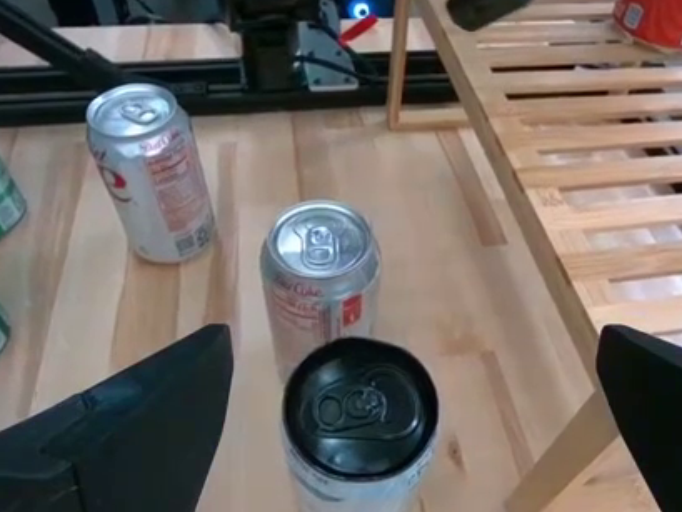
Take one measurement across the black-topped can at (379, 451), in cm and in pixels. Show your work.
Real span ≈ 4.9 cm
Edge pixels: (285, 451), (434, 451)
Apparent span = 434 - 285 = 149 px
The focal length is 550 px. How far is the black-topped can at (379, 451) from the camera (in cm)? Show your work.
Depth = focal length * real span / apparent span = 550 * 4.9 / 149 = 18.1 cm
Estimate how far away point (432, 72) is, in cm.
59.3
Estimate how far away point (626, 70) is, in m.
0.322
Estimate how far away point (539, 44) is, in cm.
34.3
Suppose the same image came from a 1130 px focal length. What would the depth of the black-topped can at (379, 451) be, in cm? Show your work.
Depth = focal length * real span / apparent span = 1130 * 4.9 / 149 = 37.2 cm
